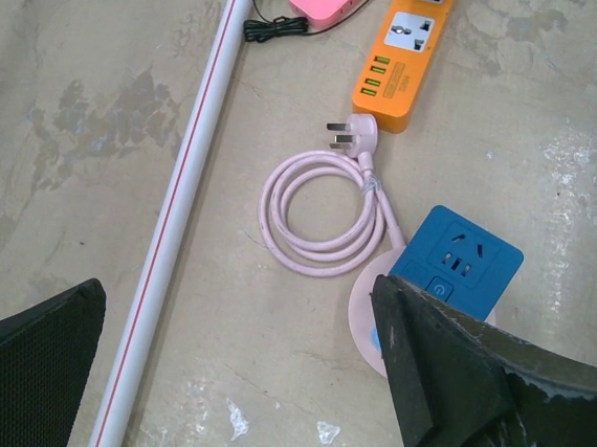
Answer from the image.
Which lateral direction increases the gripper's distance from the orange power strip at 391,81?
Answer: left
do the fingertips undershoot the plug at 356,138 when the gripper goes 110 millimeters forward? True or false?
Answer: true
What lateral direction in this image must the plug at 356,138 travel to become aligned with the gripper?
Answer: left
